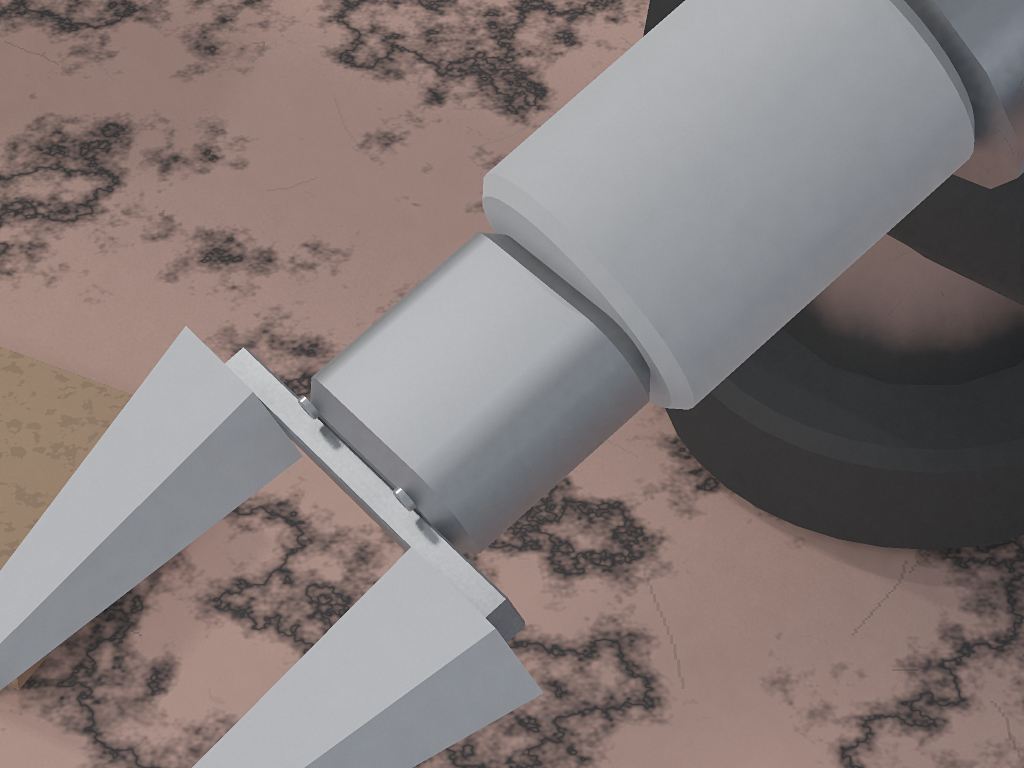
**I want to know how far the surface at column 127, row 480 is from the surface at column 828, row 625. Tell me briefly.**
About 0.229 meters.

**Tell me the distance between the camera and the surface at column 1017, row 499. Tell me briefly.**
The surface at column 1017, row 499 sits about 0.725 meters away.

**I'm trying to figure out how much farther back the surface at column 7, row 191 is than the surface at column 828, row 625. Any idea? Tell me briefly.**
Approximately 0.127 meters.

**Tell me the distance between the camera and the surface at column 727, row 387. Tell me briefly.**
Around 0.733 meters.

